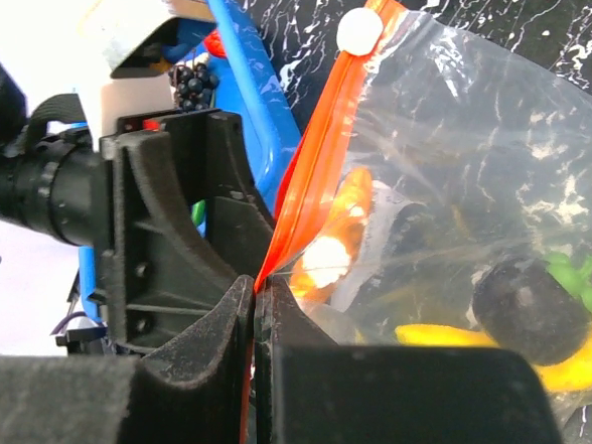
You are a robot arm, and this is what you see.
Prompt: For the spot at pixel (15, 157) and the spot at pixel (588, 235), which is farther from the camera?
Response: The spot at pixel (588, 235) is the farther one.

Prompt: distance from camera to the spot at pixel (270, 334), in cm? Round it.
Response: The spot at pixel (270, 334) sits about 9 centimeters away.

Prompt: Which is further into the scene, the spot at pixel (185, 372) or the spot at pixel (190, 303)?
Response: The more distant is the spot at pixel (190, 303).

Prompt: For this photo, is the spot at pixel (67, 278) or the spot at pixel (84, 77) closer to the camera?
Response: The spot at pixel (84, 77) is closer to the camera.

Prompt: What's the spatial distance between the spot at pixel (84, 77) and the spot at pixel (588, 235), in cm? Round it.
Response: Around 33 centimeters, point to point.

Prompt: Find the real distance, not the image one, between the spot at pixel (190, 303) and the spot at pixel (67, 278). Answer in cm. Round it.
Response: ~66 centimeters

